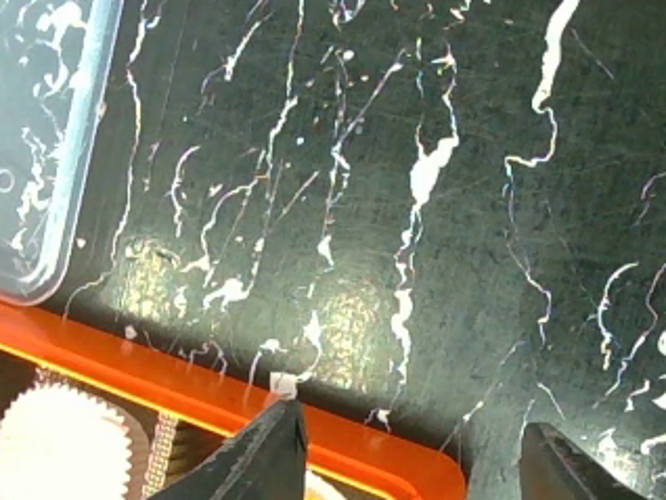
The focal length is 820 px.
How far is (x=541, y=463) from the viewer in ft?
0.39

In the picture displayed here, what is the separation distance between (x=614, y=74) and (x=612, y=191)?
0.139ft

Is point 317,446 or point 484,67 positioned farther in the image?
point 484,67

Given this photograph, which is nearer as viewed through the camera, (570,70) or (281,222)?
(570,70)

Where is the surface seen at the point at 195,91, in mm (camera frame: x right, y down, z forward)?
(-58, -68, 368)

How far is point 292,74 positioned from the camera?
13.75 inches

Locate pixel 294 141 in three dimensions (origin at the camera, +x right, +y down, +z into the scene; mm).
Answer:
(-15, -44, 347)

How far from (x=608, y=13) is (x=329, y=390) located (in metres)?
0.18

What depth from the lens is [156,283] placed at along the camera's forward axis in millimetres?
371

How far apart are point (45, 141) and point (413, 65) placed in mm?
182

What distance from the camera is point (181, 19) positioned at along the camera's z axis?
37.3 cm

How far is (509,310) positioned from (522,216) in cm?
3.6

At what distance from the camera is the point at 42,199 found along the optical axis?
0.40 metres

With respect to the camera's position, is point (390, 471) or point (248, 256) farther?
point (248, 256)

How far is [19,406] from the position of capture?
35.6cm

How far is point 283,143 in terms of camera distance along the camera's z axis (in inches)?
13.74

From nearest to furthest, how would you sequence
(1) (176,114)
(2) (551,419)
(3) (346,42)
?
(2) (551,419)
(3) (346,42)
(1) (176,114)

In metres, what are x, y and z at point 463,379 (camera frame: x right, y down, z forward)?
(0.051, 0.050, 0.311)

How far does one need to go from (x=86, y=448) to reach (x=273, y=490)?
24.2cm

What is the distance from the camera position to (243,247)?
1.162 feet

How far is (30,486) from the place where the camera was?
0.35 metres

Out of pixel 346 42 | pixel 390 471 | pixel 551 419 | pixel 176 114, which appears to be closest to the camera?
pixel 390 471

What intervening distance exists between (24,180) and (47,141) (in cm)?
2.2
